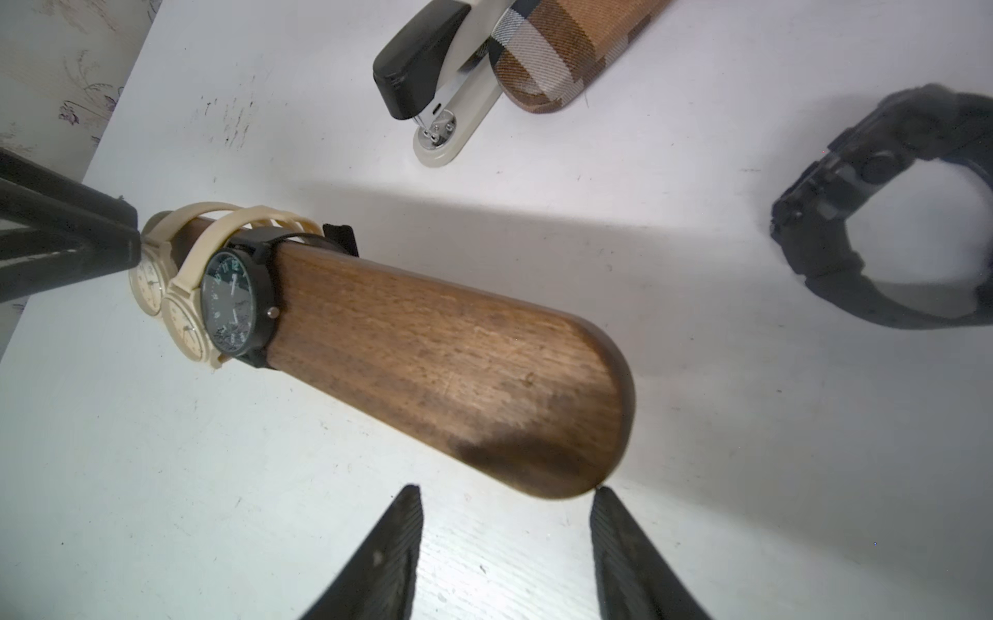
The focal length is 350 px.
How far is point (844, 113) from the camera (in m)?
0.16
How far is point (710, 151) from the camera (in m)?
0.18
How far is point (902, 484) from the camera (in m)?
0.13
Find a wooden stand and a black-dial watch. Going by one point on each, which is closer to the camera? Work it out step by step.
Wooden stand: at (501, 380), depth ≈ 9.8 cm
Black-dial watch: at (829, 197), depth ≈ 11.9 cm
Comparison: 9.8 < 11.9
Closer to the camera: wooden stand
